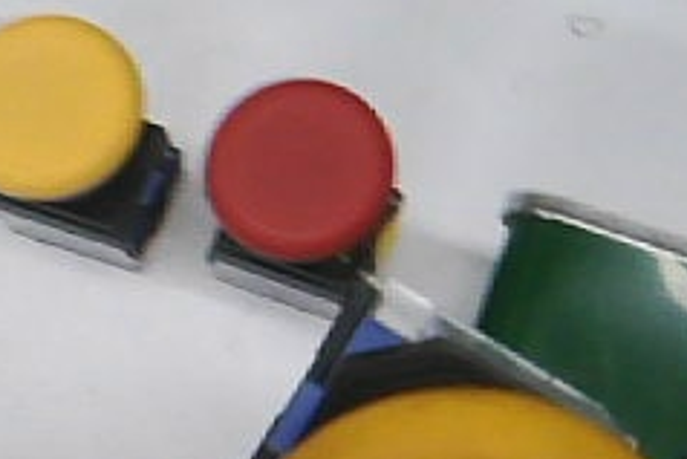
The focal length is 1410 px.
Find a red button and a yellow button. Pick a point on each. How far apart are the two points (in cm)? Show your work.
Red button: pixel (304, 157), depth ≈ 28.0 cm
Yellow button: pixel (47, 114), depth ≈ 27.7 cm
Gap across the image ≈ 5.1 cm
Depth gap = 28.0 − 27.7 = 0.3 cm
Distance = √(gap across the image² + depth gap²) = √(5.1² + 0.3²) = 5.1 cm
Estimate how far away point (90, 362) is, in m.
0.341
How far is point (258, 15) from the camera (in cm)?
36.5
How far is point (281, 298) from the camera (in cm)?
34.0
